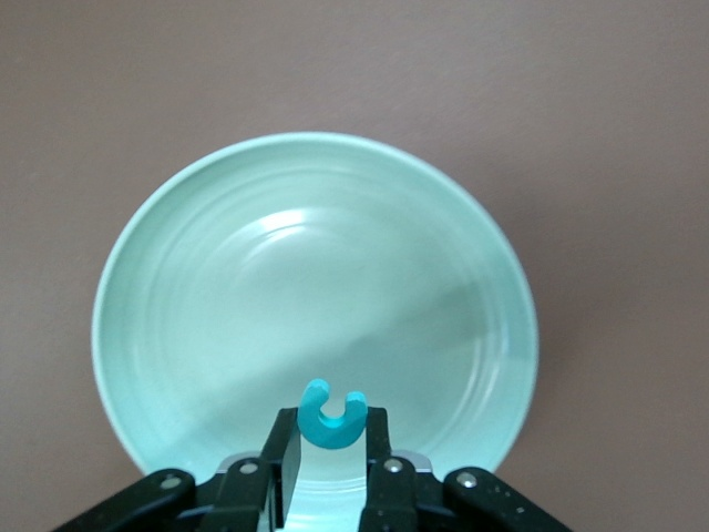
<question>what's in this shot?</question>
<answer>A black two-finger gripper is holding a small blue U-shaped piece over a round pale green dish on a plain brownish surface.</answer>
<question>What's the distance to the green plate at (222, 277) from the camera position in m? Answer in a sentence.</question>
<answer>That's 0.203 metres.</answer>
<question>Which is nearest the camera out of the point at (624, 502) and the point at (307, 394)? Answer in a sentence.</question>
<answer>That's the point at (307, 394).</answer>
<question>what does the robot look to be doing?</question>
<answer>It seems to be picking up or placing a small curved blue piece at a pale green dish.</answer>
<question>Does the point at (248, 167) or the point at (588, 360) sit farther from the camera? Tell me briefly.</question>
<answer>Looks like the point at (588, 360).</answer>
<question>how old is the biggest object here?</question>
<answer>Can't tell from a photo.</answer>
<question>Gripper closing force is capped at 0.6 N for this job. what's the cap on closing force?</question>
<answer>It's capped at 0.6 N.</answer>
